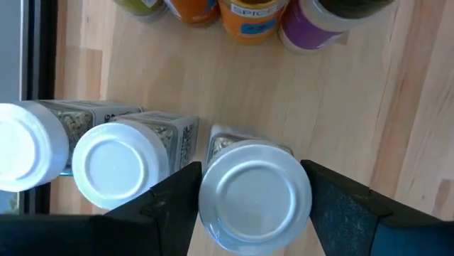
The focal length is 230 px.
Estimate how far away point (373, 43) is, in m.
0.24
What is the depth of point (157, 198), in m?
0.07
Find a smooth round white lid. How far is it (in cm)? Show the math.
Location: (33, 138)
Edge pixels: (34, 102), (34, 185)
Apparent span = 185 - 102 = 83 px
Physical span ~ 4.3 cm
Distance = focal length * physical span / apparent span = 230 * 4.3 / 83 = 11.9 cm
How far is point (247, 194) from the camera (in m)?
0.08
